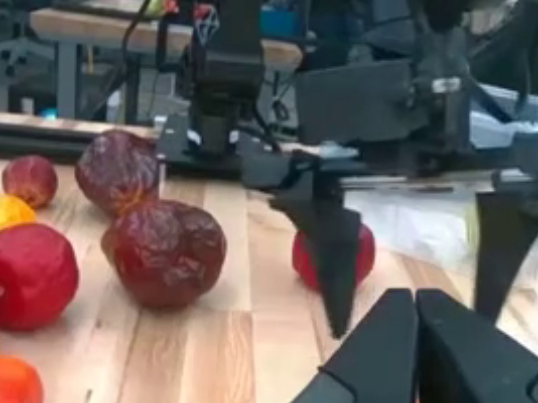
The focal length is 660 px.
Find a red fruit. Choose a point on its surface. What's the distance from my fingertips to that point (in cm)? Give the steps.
Where the fingertips would meet: pixel (421, 318), depth ~ 11.0 cm
Red fruit: pixel (23, 269), depth ~ 39.7 cm
Forward = object depth - fingertip depth = 39.7 - 11.0 = 28.7 cm
Right of the fingertips ~ -21.7 cm
Down from the fingertips ~ 2.0 cm
Distance = sqrt(forward**2 + right**2 + down**2) = sqrt(28.7**2 + (-21.7)**2 + 2.0**2) = 36.0 cm
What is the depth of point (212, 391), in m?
0.387
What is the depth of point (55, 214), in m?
0.589
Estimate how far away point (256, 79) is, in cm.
70.6
